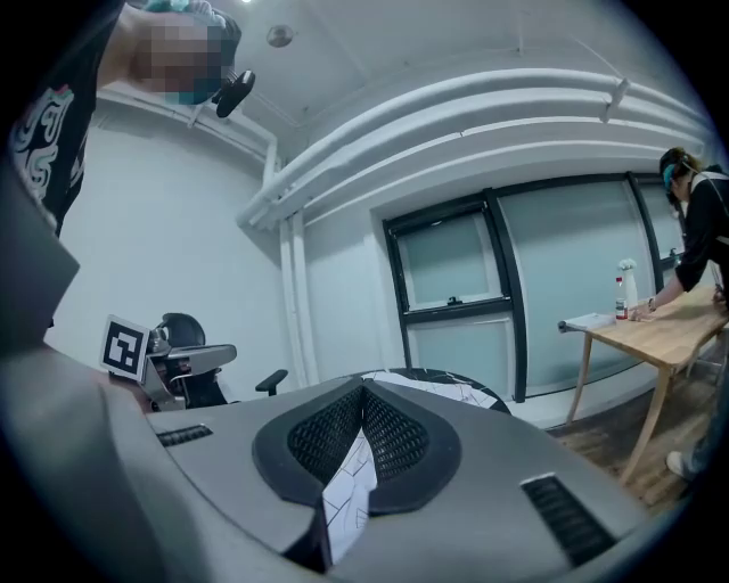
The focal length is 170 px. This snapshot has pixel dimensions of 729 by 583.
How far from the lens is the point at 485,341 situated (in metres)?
1.145

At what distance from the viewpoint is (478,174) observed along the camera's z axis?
2.893ft

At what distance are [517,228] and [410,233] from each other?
0.868 metres

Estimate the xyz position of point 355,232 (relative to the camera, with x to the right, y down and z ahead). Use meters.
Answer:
(-0.067, -0.457, 1.314)

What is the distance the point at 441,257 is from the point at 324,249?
1.002 meters

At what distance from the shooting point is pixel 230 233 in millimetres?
1264

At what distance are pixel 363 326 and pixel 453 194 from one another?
1227 millimetres

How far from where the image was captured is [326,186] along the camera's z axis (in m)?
1.112

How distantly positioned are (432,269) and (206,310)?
1.809 meters

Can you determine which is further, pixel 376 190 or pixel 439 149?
pixel 376 190

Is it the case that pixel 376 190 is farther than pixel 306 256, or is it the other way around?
pixel 306 256

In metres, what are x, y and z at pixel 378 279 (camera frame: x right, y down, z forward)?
(0.101, -0.079, 1.211)

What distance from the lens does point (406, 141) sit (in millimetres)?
811

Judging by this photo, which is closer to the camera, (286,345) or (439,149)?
(439,149)

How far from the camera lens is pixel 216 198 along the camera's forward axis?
115.2cm

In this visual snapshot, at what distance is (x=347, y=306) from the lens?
135.3 centimetres

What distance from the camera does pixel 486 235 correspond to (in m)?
1.137

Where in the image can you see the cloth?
(347,495)
